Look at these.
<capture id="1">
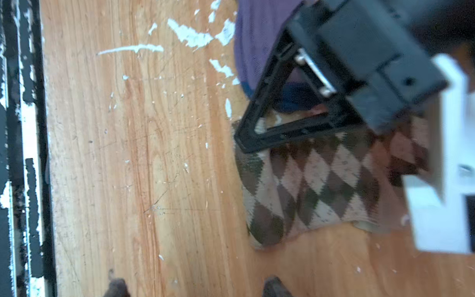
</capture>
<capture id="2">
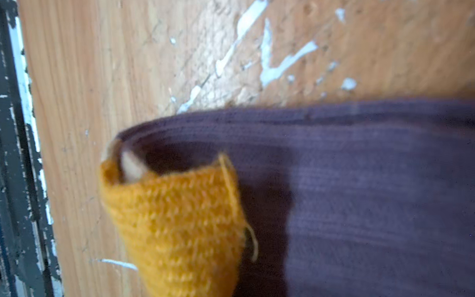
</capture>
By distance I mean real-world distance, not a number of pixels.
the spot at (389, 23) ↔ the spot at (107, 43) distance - 9 cm.
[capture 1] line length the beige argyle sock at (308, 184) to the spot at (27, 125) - 22 cm.
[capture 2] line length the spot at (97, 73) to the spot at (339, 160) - 9 cm.
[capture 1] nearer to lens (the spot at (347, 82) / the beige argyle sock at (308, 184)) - The spot at (347, 82).
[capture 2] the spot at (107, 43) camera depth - 9 cm.
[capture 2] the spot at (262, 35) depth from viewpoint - 8 cm.
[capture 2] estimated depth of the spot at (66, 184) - 12 cm.
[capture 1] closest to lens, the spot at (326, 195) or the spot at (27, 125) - The spot at (27, 125).
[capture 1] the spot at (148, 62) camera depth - 20 cm.
